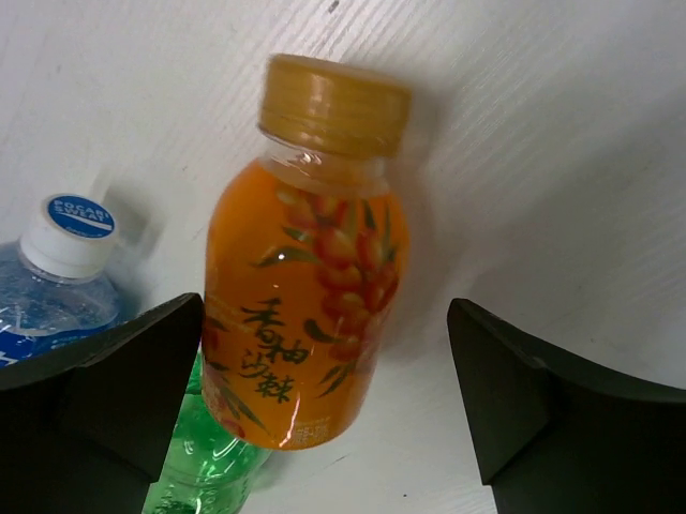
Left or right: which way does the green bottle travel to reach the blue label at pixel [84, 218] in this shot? left
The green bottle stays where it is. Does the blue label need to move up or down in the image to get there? down
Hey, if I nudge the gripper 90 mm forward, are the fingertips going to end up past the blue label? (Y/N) Y
